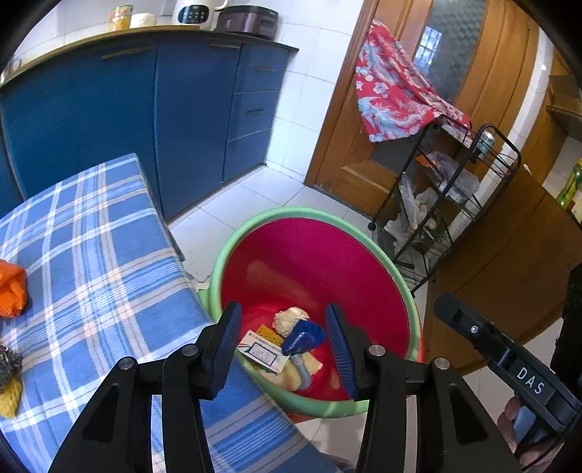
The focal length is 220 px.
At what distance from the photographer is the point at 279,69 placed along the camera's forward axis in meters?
0.878

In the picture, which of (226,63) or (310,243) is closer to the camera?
(310,243)

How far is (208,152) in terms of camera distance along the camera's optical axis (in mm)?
865

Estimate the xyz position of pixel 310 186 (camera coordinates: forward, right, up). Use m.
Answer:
(1.328, 0.146, 0.381)

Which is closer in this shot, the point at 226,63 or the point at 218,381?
the point at 218,381

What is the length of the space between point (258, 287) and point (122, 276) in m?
0.236

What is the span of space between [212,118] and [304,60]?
60.0 cm

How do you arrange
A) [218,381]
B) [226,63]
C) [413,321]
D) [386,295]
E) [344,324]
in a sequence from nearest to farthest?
[218,381], [344,324], [413,321], [386,295], [226,63]

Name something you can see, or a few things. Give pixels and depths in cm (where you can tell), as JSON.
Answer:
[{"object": "orange bag", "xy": [11, 287]}, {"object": "blue scoop", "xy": [304, 338], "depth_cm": 38.1}, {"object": "printed card", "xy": [262, 355], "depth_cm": 36.0}, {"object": "wooden door", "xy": [479, 85]}, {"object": "steel scourer", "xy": [7, 364]}, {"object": "crumpled paper ball", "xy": [289, 318], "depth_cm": 41.0}]

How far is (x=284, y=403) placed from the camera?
0.458ft

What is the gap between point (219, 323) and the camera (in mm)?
95

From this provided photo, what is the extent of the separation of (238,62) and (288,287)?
863 millimetres

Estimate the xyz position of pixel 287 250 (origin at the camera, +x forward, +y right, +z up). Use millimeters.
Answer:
(321, 2, -2)

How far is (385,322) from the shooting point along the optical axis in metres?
0.284

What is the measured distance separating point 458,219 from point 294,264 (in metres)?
1.089

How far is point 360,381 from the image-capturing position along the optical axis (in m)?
0.064

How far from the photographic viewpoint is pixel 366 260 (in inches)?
12.28

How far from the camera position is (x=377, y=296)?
1.003 feet
